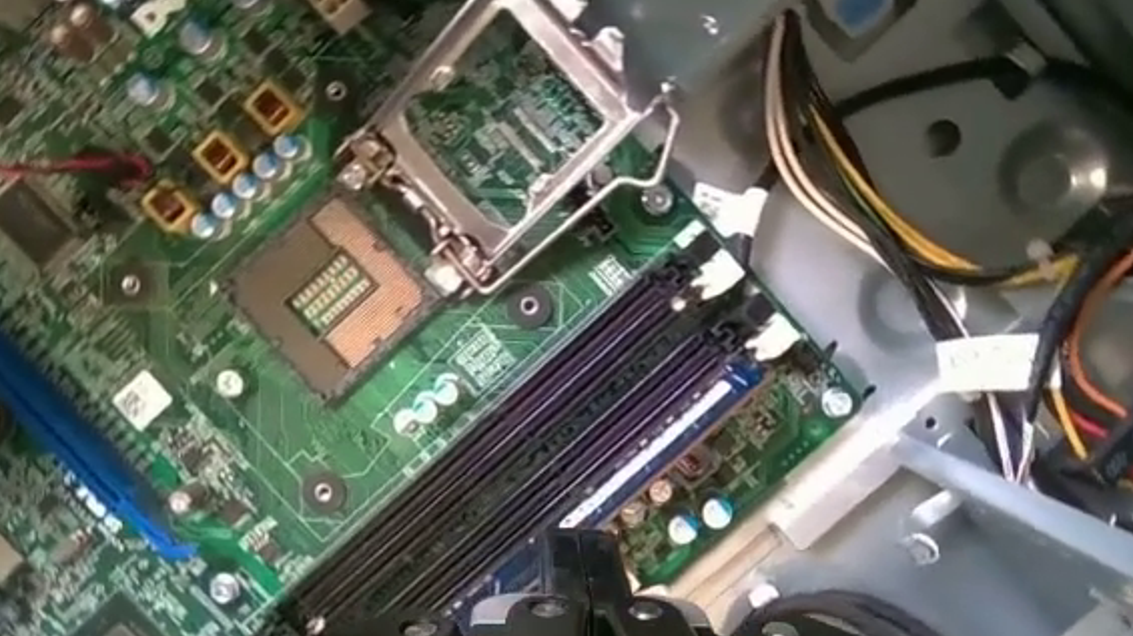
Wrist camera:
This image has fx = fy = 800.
**Question:** Camera-to-ram range? Roughly is fine. Tell me briefly.
**Answer:** 7 inches from the camera.

**Question:** Can you tell whether the empty processor socket is broader than 3.1 inches?
**Answer:** no

